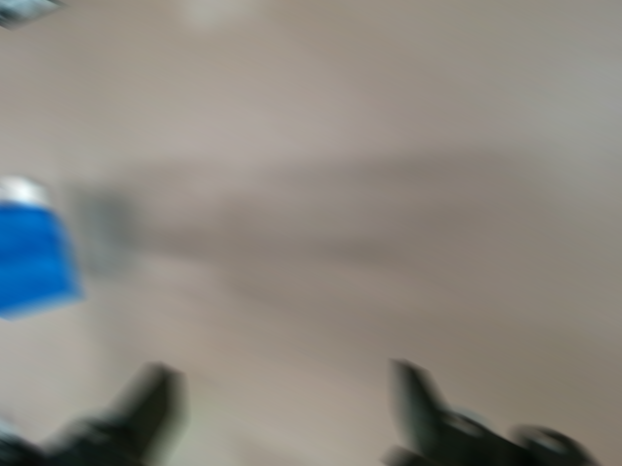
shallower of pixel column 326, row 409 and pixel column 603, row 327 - pixel column 603, row 327
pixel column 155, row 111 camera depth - 60.1 centimeters
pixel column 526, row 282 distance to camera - 39.7 centimeters
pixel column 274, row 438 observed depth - 62.9 centimeters
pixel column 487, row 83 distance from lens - 37.6 centimeters
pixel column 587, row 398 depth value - 39.0 centimeters
